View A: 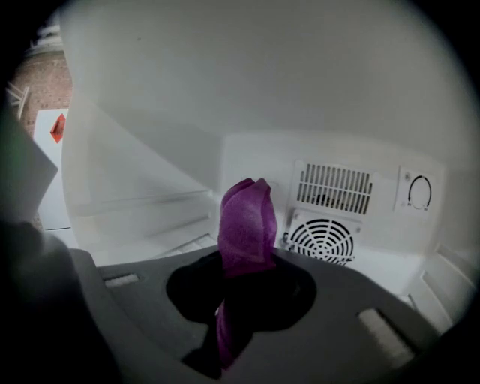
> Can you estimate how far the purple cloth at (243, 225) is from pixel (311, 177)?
92 millimeters
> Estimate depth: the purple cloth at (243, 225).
74 millimeters
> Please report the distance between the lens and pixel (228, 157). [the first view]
164 millimeters
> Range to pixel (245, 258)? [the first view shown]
66 millimeters
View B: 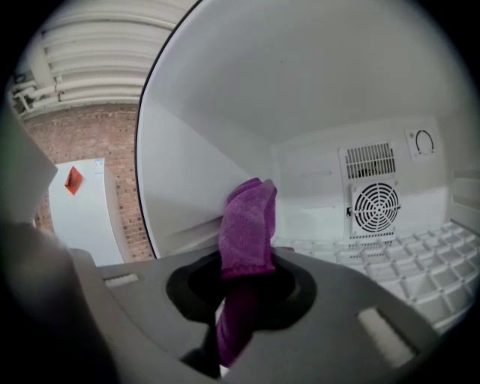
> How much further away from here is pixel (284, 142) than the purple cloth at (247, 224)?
101 millimeters
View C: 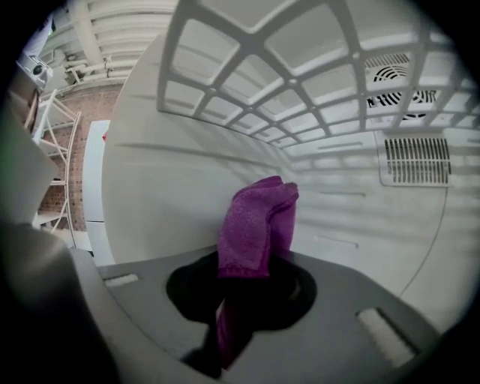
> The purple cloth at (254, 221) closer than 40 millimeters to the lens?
no
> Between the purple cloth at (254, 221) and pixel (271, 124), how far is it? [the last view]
82 millimeters
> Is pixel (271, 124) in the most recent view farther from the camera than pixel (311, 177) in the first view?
no
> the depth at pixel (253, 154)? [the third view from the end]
143 millimeters
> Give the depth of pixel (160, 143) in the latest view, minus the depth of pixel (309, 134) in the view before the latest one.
-80 millimeters
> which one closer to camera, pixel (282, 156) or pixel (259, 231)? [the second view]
pixel (259, 231)
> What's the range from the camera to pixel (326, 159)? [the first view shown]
102 millimeters
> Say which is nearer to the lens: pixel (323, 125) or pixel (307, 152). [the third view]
pixel (323, 125)
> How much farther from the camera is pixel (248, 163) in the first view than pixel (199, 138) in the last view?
64 millimeters
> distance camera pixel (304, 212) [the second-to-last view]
174 millimeters
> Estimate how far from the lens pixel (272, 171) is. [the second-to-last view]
195 millimeters
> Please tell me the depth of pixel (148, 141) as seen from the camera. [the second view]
61 millimeters
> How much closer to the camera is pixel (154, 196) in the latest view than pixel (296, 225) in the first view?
51 millimeters
